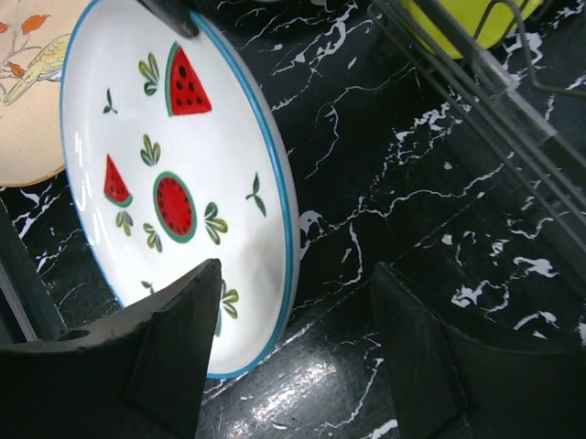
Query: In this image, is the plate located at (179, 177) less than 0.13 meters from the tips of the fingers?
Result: yes
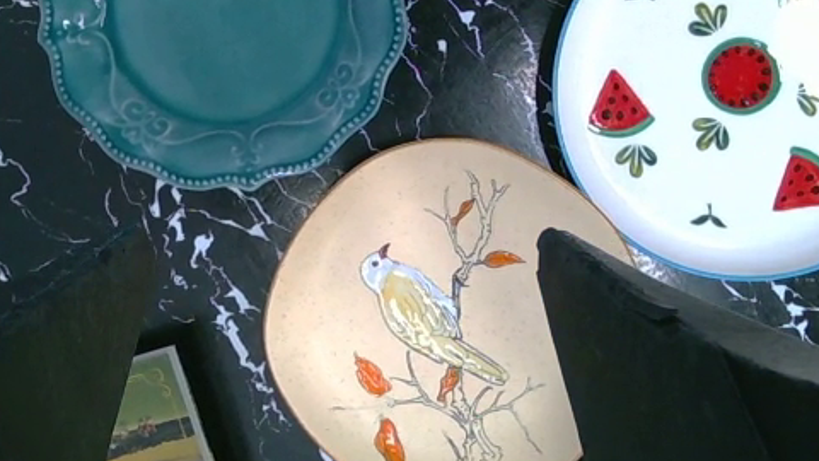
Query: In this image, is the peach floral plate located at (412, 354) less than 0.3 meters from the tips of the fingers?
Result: yes
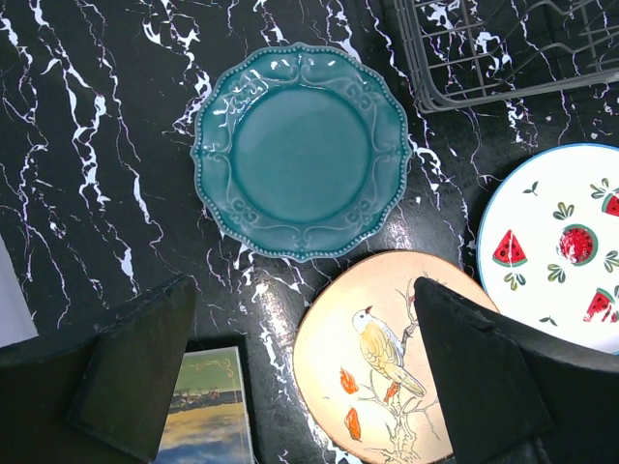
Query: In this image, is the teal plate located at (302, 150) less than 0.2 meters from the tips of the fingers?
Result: no
